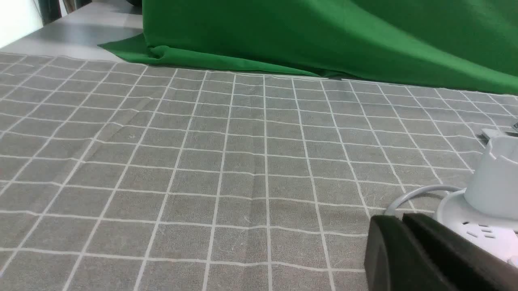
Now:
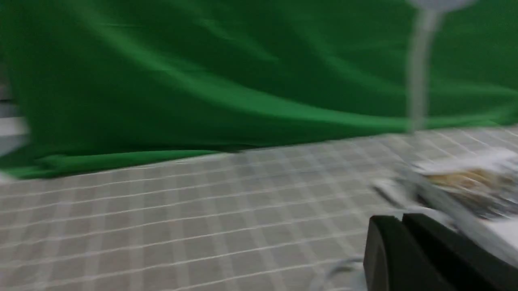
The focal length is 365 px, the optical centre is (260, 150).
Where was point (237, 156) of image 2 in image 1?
[337, 83]
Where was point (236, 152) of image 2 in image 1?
[336, 80]
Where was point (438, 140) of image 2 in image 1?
out of view
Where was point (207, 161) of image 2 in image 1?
[303, 81]
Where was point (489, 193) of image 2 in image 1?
out of view
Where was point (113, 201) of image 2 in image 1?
[211, 95]
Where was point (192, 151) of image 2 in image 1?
[290, 68]
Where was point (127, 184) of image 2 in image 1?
[225, 85]
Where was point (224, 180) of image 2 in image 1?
[318, 100]
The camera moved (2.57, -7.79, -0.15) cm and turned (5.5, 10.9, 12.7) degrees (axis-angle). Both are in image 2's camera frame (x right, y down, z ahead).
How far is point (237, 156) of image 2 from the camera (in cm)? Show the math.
In image 1: (337, 83)
Lens distortion: small
Corrected for the turn = (337, 83) rotated by (-5.5, -10.9, -12.7) degrees = (254, 112)
Shift in y = 112 - 156 = -44 px
Pixels from centre = 112 - 150 = -38 px
Depth = (focal length * move down - pixels from centre * move ahead) / shift = (365 * (-7.79) - (-38) * (-0.15)) / (-44) = (-2843.35 - 5.7) / (-44) = -2849.05 / (-44) = 64.8 cm
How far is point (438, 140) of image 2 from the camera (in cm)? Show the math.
In image 1: out of view, so can't triangulate
Depth ≈ 66.1 cm
